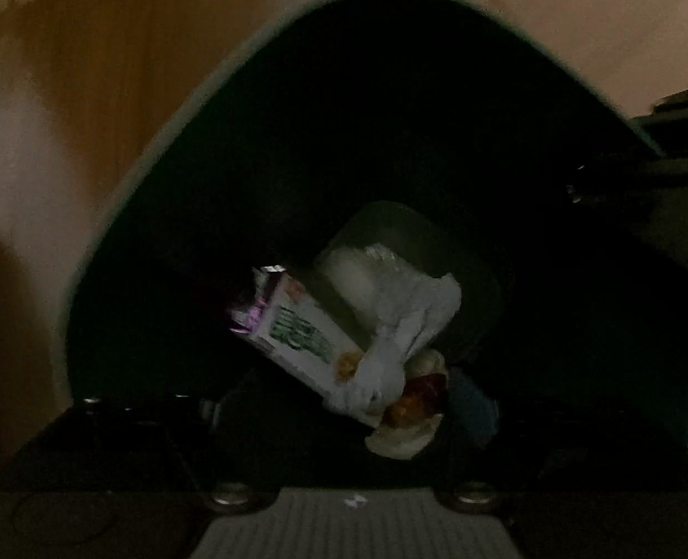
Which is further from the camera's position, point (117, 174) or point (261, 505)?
point (117, 174)

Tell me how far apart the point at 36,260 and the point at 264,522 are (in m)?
0.526

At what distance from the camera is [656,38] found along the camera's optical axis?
0.844 ft

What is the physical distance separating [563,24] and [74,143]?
0.664m

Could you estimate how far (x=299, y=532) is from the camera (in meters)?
0.051

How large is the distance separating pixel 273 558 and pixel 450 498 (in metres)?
0.030

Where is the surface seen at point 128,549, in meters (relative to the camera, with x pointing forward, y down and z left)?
(0.043, 0.038, 0.031)

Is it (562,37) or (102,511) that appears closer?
(102,511)

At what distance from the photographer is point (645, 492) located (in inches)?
1.96

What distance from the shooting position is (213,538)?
4.9cm

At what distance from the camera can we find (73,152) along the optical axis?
0.484 m

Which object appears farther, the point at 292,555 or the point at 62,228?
the point at 62,228

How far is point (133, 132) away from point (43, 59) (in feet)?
1.031

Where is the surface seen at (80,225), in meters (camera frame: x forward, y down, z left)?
(0.450, -0.070, 0.342)

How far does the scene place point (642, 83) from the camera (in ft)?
0.955

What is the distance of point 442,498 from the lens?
0.060 meters

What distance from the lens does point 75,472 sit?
5.9 centimetres
